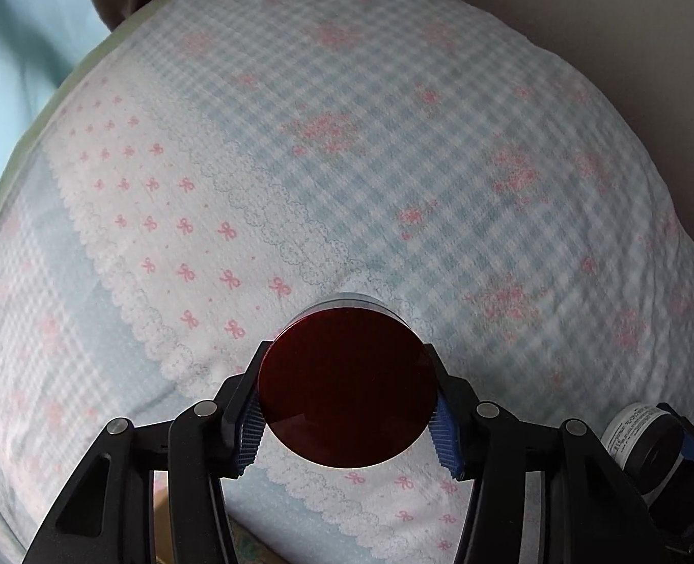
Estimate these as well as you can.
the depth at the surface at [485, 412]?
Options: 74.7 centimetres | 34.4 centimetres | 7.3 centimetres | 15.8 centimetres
7.3 centimetres
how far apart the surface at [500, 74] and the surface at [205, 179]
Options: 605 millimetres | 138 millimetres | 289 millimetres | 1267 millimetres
289 millimetres
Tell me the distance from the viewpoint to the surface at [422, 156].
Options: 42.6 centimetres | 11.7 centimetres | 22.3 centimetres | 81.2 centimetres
22.3 centimetres
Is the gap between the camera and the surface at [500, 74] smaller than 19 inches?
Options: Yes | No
Yes
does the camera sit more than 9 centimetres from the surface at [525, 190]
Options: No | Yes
Yes
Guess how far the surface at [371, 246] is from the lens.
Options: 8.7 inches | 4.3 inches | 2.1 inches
8.7 inches
